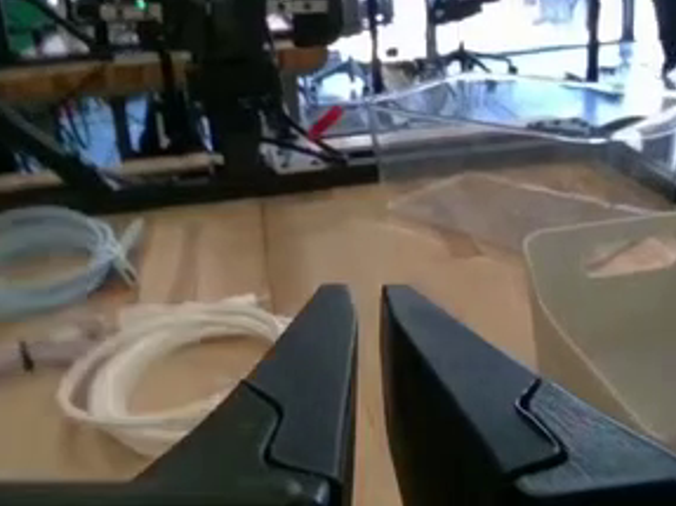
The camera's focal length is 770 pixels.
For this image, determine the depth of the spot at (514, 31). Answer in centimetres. 448
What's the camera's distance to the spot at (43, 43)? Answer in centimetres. 193
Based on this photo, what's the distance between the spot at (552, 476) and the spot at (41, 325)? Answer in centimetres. 53
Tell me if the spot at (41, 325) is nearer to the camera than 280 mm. No
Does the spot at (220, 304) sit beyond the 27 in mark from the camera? No
